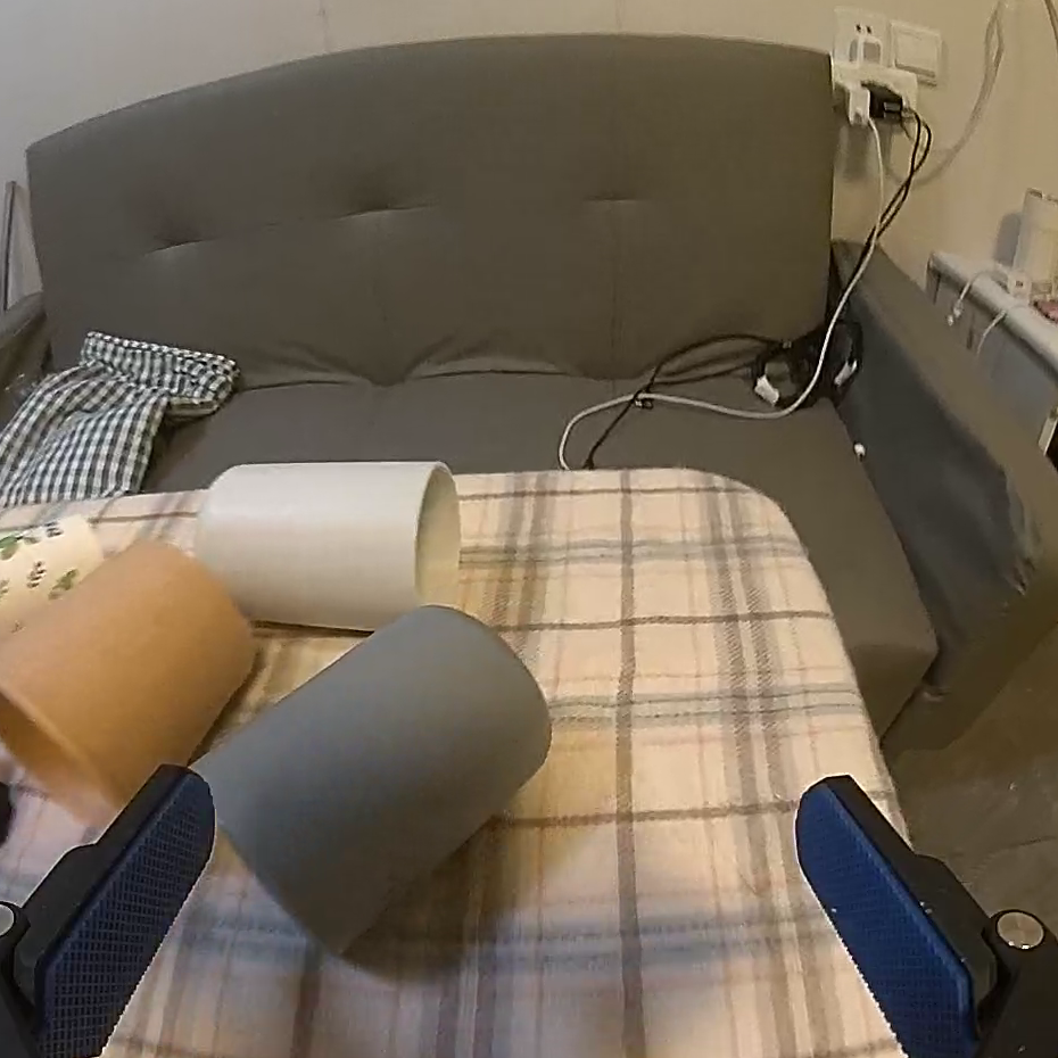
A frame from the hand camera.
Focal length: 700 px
From the camera's view, which side of the grey cylindrical cup located at <366, 775> faces away from the brown paper cup located at <120, 678>, right or left, so a sideways reach there won't hit the brown paper cup located at <120, 678>?
right
To crop this photo so the brown paper cup located at <120, 678> is cut out but the grey cylindrical cup located at <366, 775> stays in, which side should be trimmed: right or left?
left
